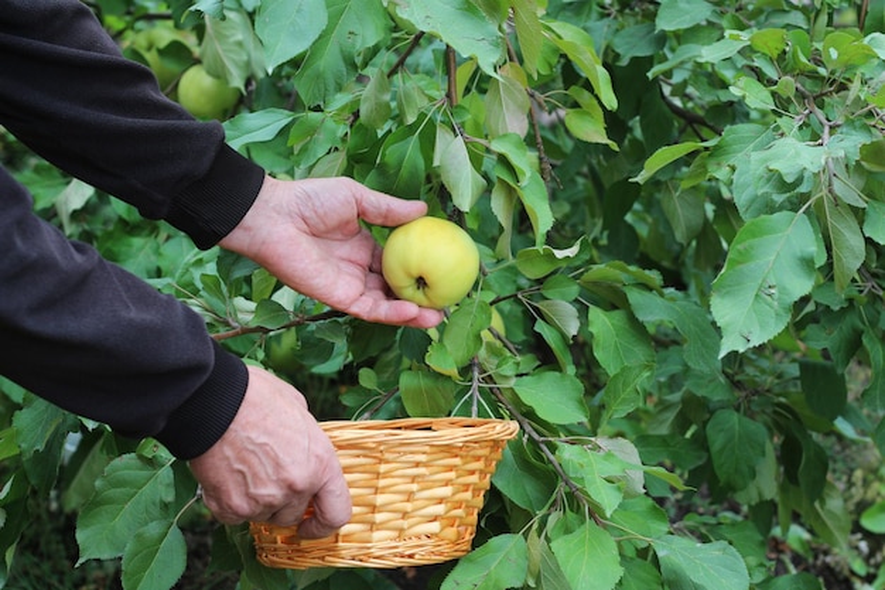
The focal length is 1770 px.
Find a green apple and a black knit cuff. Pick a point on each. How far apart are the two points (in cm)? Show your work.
Green apple: pixel (430, 262), depth ≈ 145.6 cm
Black knit cuff: pixel (207, 409), depth ≈ 127.3 cm
Gap across the image ≈ 19.3 cm
Depth gap = 145.6 − 127.3 = 18.3 cm
Straight-line distance = √(gap across the image² + depth gap²) = √(19.3² + 18.3²) = 26.6 cm
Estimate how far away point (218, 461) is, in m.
1.29
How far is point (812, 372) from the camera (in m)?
1.89
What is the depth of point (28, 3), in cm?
144.6
